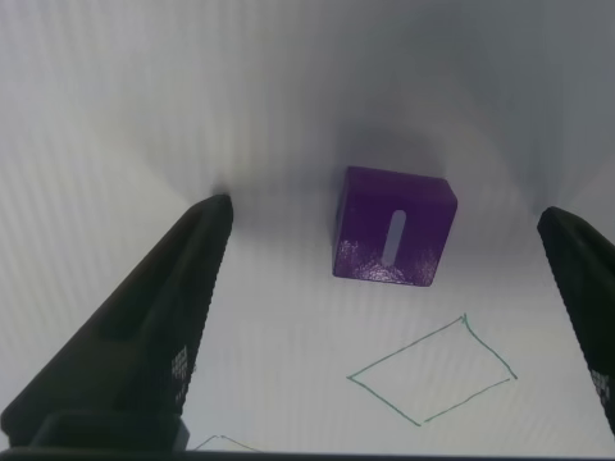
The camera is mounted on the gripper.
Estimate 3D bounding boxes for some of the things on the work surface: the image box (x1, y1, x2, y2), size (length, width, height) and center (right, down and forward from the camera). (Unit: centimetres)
- purple cube: [333, 166, 457, 287], [3.0, 2.9, 1.6], [2.3, -0.2, 12.0] cm

